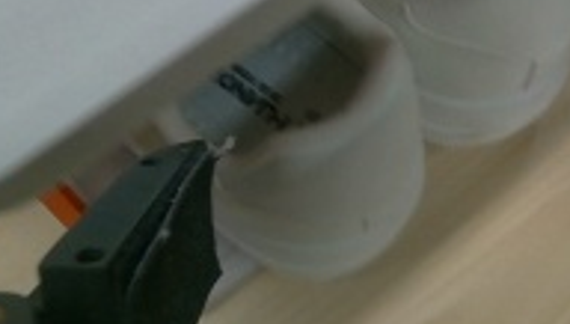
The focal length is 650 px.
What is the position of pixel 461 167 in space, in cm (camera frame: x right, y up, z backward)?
(7.8, -0.3, -27.8)

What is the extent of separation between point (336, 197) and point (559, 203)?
0.404 feet

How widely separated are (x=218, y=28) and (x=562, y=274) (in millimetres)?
205

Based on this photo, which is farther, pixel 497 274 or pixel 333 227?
pixel 497 274

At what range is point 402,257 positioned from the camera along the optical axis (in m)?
0.27

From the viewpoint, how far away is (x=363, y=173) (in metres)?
0.20

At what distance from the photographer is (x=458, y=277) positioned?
10.32 inches

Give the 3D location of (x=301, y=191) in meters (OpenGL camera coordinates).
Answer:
(0.005, -0.009, -0.196)

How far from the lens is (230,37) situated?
11.7 centimetres

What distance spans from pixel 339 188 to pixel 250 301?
3.46 inches

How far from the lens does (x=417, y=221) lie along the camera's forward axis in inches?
10.68

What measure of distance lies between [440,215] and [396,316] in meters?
0.05

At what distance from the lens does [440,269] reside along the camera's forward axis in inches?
10.39

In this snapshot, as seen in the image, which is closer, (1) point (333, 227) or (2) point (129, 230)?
(2) point (129, 230)

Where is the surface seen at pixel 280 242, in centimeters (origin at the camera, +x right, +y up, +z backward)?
(-0.1, -2.7, -22.2)

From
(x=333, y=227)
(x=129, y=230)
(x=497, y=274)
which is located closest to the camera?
(x=129, y=230)

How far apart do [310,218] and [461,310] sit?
0.09 m

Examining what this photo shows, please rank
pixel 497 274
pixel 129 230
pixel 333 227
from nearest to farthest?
pixel 129 230
pixel 333 227
pixel 497 274

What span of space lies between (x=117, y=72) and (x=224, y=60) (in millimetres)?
19

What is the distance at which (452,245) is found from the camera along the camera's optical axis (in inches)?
10.51

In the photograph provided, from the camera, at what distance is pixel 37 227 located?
0.28 metres

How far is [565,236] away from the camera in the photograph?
264mm
